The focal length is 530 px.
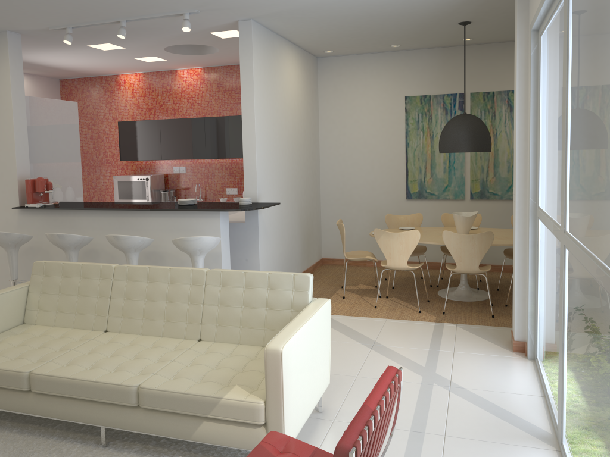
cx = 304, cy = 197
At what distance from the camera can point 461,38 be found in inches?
274

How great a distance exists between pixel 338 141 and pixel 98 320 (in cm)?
490

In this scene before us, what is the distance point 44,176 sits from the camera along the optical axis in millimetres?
6642

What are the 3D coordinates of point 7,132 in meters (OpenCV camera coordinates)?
(-3.40, -0.74, 6.02)

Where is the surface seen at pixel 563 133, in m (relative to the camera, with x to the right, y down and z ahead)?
(1.43, -0.35, 2.92)

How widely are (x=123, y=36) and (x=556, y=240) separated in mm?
4578

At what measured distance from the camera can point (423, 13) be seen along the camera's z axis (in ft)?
18.5

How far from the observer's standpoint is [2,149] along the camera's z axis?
606 centimetres

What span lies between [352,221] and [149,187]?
3.34m

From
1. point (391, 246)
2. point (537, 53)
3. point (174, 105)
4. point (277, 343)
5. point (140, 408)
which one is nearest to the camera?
point (277, 343)

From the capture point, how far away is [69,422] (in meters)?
3.47

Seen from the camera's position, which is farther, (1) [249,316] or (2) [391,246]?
(2) [391,246]

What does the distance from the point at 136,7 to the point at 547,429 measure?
16.1 ft

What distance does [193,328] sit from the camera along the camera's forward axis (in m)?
3.72

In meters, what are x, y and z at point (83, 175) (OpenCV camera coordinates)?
(-4.00, -0.39, 9.53)

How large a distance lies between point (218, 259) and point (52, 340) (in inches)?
73.1

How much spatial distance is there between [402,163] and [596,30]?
5.57 meters

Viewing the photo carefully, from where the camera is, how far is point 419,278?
7.23 metres

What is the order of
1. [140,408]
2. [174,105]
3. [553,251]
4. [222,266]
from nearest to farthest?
1. [140,408]
2. [553,251]
3. [222,266]
4. [174,105]

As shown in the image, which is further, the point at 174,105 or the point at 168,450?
the point at 174,105

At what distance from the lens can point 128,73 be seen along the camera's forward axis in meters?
9.07

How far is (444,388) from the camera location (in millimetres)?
3853

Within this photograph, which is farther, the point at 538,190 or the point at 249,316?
the point at 538,190
